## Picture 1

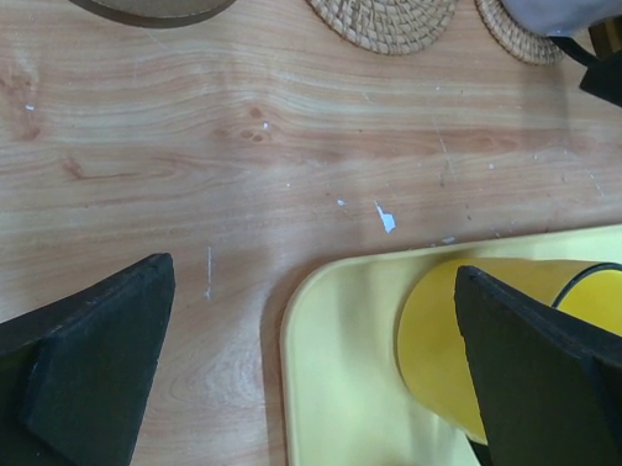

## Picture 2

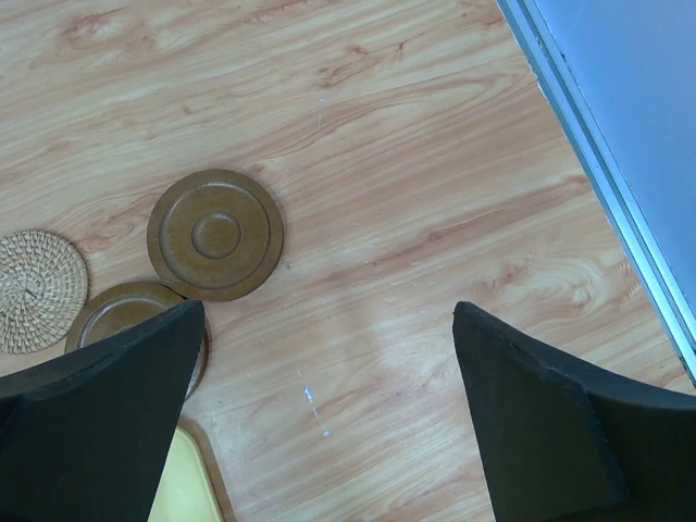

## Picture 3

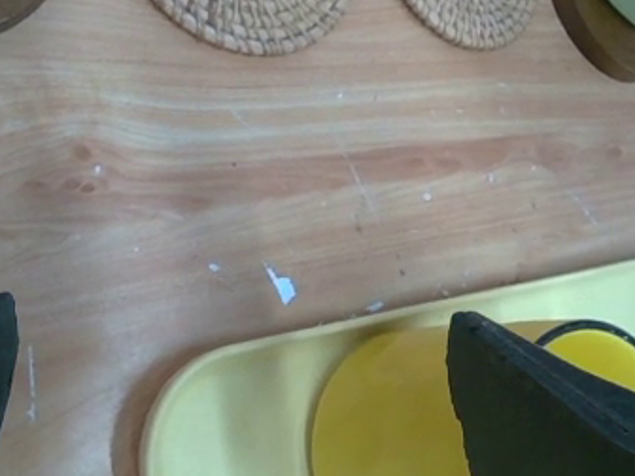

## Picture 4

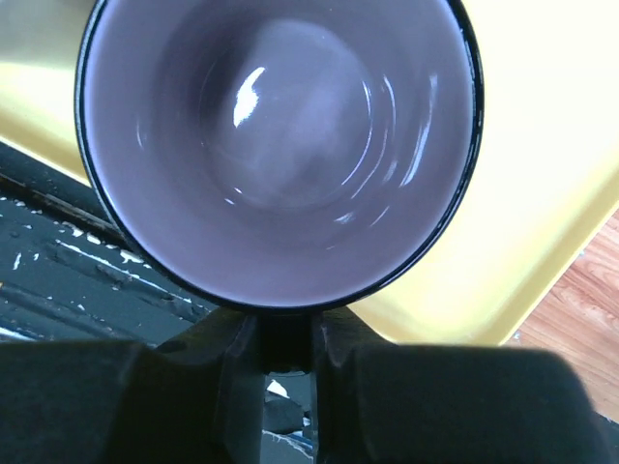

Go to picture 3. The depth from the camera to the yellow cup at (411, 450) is 22 cm.
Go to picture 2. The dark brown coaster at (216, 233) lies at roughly 35 cm from the camera.
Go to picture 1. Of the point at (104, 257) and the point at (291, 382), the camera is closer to the point at (104, 257).
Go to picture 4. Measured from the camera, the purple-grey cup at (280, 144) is 14 cm away.
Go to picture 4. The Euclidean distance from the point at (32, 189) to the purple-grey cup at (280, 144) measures 12 cm.
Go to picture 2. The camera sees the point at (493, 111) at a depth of 37 cm.
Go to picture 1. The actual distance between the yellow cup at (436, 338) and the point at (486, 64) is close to 16 cm.
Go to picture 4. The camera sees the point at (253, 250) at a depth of 11 cm.
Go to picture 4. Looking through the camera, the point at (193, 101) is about 12 cm away.
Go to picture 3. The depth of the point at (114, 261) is 23 cm.
